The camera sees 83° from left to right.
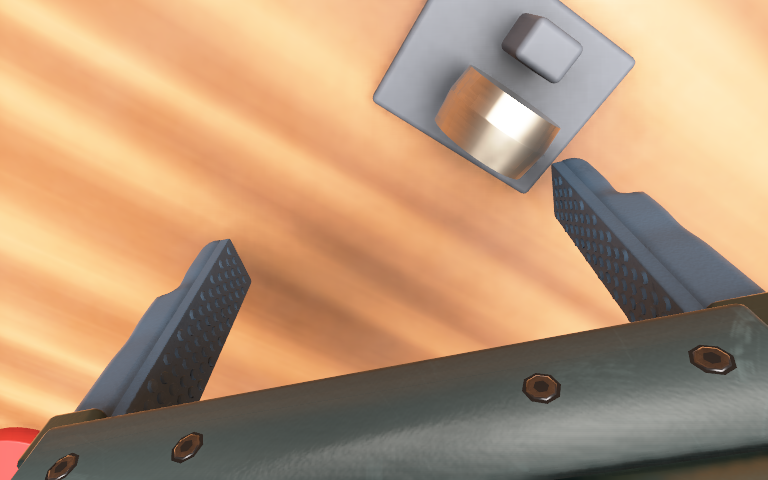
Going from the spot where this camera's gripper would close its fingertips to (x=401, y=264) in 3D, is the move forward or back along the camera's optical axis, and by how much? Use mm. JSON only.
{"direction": "forward", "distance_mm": 37}

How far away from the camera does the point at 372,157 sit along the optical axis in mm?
165

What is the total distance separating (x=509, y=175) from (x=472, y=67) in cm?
3.2

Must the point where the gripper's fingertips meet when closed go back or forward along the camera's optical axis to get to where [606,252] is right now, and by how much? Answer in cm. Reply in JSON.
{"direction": "back", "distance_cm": 4.6}

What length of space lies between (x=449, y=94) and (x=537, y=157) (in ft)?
0.102

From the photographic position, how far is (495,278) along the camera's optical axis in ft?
0.630

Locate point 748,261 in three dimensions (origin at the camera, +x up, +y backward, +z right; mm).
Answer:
(-9, -184, 154)

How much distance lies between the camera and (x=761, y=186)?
16.7cm

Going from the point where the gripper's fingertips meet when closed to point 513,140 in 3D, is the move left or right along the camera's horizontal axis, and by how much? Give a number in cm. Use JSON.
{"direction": "right", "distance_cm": 3.3}

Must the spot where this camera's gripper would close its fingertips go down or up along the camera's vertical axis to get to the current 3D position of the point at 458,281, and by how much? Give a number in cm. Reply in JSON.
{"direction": "down", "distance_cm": 2.3}

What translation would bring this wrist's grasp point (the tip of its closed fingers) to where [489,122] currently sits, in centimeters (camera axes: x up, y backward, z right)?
(2.7, 3.6, 2.6)

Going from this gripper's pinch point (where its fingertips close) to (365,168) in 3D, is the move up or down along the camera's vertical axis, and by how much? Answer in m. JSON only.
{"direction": "up", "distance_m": 0.023}

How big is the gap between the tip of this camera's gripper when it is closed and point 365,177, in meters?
0.027

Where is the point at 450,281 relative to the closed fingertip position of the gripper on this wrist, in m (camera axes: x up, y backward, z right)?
(-0.023, -0.041, 0.027)

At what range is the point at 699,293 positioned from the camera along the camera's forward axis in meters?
0.079

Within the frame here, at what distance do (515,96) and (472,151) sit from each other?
0.022 meters

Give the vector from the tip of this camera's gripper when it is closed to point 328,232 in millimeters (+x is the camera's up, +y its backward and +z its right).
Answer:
(-2, -30, -25)

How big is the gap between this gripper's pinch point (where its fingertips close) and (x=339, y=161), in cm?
3.4

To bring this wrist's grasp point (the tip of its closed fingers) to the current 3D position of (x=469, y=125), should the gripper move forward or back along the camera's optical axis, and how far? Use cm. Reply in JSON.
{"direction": "back", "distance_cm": 3.4}

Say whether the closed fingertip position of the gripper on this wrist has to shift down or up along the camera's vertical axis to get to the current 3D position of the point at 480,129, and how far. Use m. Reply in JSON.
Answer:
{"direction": "up", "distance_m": 0.025}
